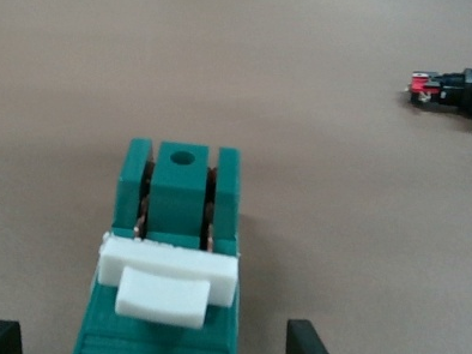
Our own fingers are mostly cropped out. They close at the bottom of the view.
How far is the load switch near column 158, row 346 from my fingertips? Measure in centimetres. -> 4.6 cm
